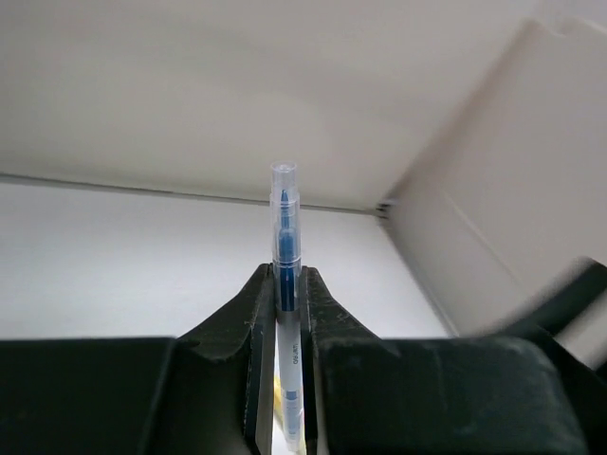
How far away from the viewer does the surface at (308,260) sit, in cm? 71 centimeters.
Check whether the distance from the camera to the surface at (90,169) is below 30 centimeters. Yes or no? No.
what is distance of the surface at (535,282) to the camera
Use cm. 70 centimeters.
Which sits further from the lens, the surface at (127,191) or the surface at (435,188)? The surface at (435,188).
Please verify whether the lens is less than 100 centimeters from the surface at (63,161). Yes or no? Yes.
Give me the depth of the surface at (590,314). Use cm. 20 centimeters.
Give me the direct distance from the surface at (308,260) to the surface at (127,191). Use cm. 34 centimeters.
